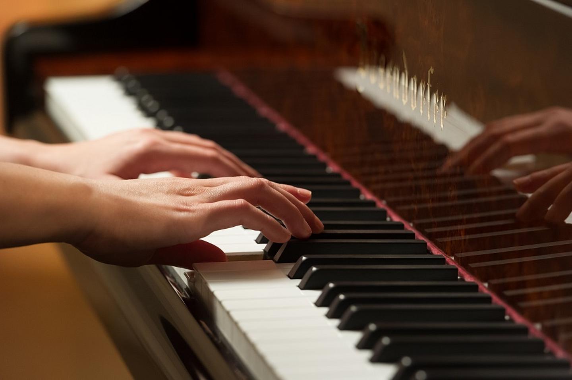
Estimate how far from the lens the black piano key at [454, 346] is. Tell me briefly. -> Somewhere near 650 millimeters.
The white piano key at [266, 303] or the spot at pixel [331, 160]: which one is farther away from the camera? Tell me briefly. -> My answer is the spot at pixel [331, 160].
Of the spot at pixel [285, 164] and the spot at pixel [411, 269], which has the smaller depth? Tell me briefly. -> The spot at pixel [411, 269] is closest.
From the camera, how far is the spot at pixel [424, 159]? Tell me briefly. -> Approximately 804 millimeters.
Determine the distance from the white piano key at [266, 303] to the black piano key at [454, 346]. Tell me briefly. -> Approximately 113 millimeters.
